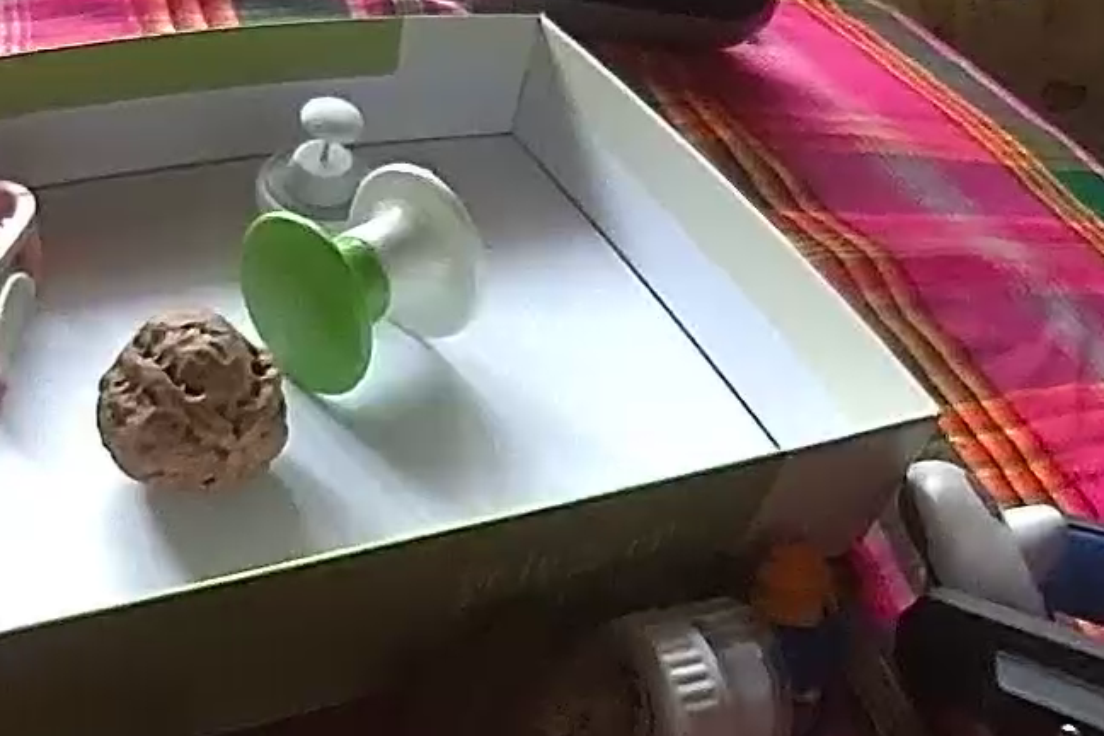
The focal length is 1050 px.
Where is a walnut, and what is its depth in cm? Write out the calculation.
Location: (195, 423)
Opposite edges: (96, 410), (285, 396)
Apparent size = √((285 - 96)² + (410 - 396)²) = 190 px
Physical size ≈ 2.9 cm
Depth = focal length × physical size / apparent size = 1050 × 2.9 / 190 = 16.0 cm
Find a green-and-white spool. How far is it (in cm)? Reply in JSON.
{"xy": [356, 266], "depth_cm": 16.5}
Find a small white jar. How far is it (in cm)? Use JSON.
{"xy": [711, 685], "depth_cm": 12.7}
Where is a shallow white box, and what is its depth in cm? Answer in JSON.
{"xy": [711, 215], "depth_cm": 19.7}
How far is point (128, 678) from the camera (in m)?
0.119
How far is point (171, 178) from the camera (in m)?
0.223
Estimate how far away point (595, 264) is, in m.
0.225
